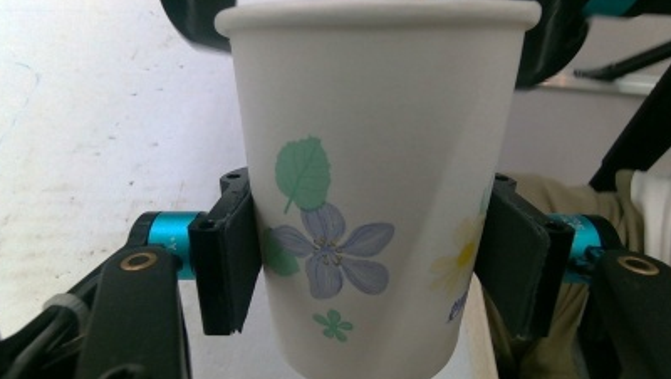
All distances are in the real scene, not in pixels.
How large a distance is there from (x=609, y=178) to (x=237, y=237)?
0.49m

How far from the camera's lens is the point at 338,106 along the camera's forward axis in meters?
0.06

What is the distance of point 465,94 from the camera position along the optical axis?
6.3cm

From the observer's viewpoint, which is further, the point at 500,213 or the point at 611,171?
the point at 611,171

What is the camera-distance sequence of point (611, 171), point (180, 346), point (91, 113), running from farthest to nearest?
point (611, 171), point (91, 113), point (180, 346)

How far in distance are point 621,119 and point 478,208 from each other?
4.099 feet

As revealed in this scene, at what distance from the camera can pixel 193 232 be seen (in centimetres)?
7.3

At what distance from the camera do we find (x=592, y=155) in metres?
0.97

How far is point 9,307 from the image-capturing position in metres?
0.19

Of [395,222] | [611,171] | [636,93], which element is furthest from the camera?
[636,93]

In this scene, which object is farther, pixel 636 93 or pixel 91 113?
pixel 636 93

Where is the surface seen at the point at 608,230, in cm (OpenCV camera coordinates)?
(5.9, 0.9, 7.8)

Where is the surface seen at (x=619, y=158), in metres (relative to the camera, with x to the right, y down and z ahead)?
(0.322, -0.035, 0.414)

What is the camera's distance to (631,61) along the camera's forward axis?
1.06 metres

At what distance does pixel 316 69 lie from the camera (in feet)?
0.20

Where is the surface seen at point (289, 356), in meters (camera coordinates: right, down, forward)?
(-0.012, 0.044, 0.097)

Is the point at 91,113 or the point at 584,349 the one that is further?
the point at 91,113

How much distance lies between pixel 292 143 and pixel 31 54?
347 millimetres

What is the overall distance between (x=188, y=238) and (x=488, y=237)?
0.231ft

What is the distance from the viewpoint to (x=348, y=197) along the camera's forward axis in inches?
2.75

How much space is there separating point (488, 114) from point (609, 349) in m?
0.05

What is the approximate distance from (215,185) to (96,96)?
0.429 ft

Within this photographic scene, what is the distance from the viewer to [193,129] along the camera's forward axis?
0.830 feet
